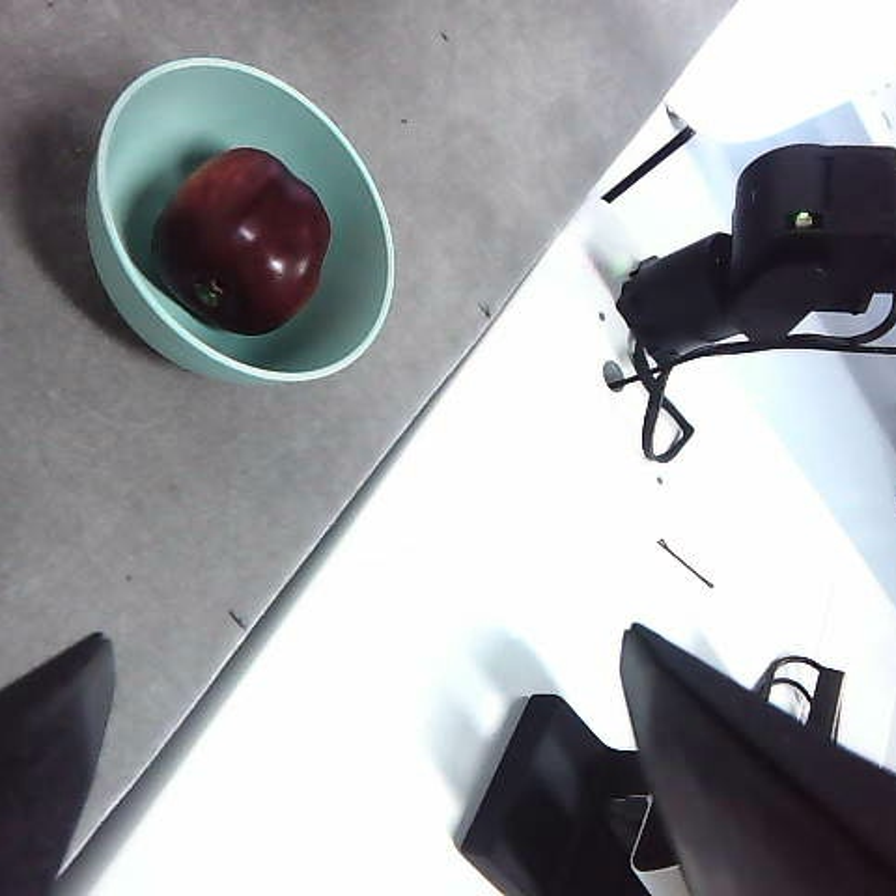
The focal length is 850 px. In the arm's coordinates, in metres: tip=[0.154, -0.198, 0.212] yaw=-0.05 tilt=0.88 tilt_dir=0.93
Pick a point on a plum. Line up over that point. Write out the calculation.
Plum: pixel (247, 241)
Going straight down, the gripper lands at: (39, 709)
Gap right in the image ≈ 0.040 m
Gap up in the image ≈ 0.159 m
Image right, in the arm's axes = (cos(yaw), sin(yaw)) = (cos(-0.05), sin(-0.05)) = (0.999, -0.050)
Image up, in the arm's axes = (-sin(yaw), cos(yaw)) = (0.050, 0.999)
Move = gap right × image right + gap up × image up = 0.040 × (0.999, -0.050) + 0.159 × (0.050, 0.999) = (0.048, 0.157) m
Target = tip + move = (0.154, -0.198) + (0.048, 0.157) = (0.202, -0.041) m
Distance to move = √(0.048² + 0.157²) = 0.164 m
Lined up already (within 0.02 m)? 0.164 ≥ 0.02, so no
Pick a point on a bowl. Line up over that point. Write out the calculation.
Bowl: pixel (361, 262)
Going straight down, the gripper lands at: (39, 709)
Gap right in the image ≈ 0.096 m
Gap up in the image ≈ 0.175 m
Image right, in the arm's axes = (cos(yaw), sin(yaw)) = (cos(-0.05), sin(-0.05)) = (0.999, -0.050)
Image up, in the arm's axes = (-sin(yaw), cos(yaw)) = (0.050, 0.999)
Move = gap right × image right + gap up × image up = 0.096 × (0.999, -0.050) + 0.175 × (0.050, 0.999) = (0.105, 0.170) m
Target = tip + move = (0.154, -0.198) + (0.105, 0.170) = (0.259, -0.028) m
Distance to move = √(0.105² + 0.170²) = 0.200 m
Lined up already (within 0.02 m)? 0.200 ≥ 0.02, so no
